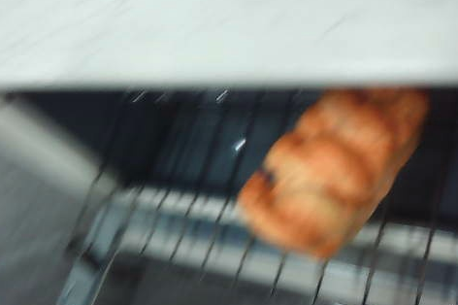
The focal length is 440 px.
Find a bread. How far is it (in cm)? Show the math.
Location: (325, 177)
Edges: (294, 129), (384, 196)
Size in pixels = sqrt((384 - 294)**2 + (196 - 129)**2) = 112 px
Actual size ~ 5.4 cm
Depth = focal length * actual size / size in pixels = 440 * 5.4 / 112 = 21.2 cm
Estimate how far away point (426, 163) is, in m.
0.285
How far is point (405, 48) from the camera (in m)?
0.112
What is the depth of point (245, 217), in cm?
21.9
